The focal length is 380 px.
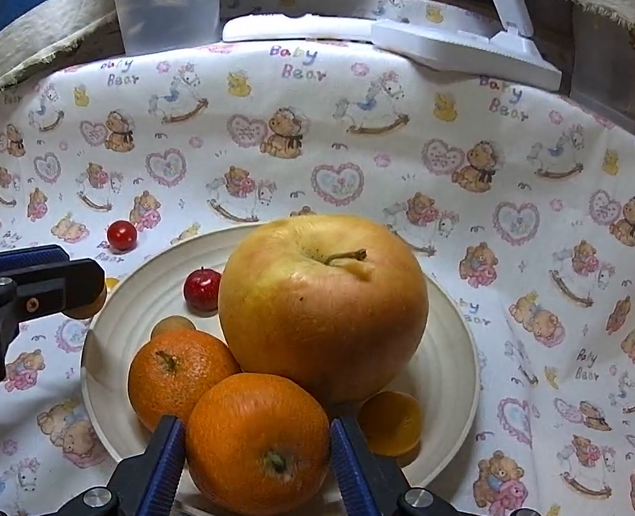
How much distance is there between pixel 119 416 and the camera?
0.145 metres

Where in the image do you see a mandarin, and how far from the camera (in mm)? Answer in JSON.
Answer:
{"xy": [178, 379], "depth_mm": 133}

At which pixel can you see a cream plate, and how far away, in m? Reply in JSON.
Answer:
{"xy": [446, 366], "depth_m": 0.182}

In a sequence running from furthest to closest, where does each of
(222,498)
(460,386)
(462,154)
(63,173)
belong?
(63,173) > (462,154) > (460,386) > (222,498)

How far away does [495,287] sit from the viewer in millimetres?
266

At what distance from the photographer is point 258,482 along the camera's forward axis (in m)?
0.094

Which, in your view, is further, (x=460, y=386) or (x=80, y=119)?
(x=80, y=119)

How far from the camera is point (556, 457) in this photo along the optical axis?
164mm

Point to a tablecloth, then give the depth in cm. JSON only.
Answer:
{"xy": [539, 229], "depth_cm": 24.6}

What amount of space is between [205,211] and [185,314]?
0.106 meters

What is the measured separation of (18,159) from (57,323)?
209 millimetres

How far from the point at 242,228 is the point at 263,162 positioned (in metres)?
0.052

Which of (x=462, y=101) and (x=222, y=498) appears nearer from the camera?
(x=222, y=498)

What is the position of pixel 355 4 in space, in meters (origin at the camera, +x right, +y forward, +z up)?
(0.043, 0.289, 0.230)

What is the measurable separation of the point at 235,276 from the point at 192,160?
0.551ft

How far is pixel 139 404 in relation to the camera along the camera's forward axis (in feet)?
0.429

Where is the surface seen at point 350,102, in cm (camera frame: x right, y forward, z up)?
(2.3, 23.2, 10.0)

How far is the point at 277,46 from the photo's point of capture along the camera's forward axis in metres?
0.224

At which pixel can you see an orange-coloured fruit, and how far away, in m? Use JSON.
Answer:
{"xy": [393, 419], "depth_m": 0.143}

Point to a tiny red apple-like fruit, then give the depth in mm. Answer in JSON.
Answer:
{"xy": [203, 290], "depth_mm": 208}

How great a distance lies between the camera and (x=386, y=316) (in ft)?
0.414

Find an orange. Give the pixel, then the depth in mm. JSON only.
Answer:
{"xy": [259, 444], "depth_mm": 98}

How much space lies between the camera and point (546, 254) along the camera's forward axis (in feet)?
0.809
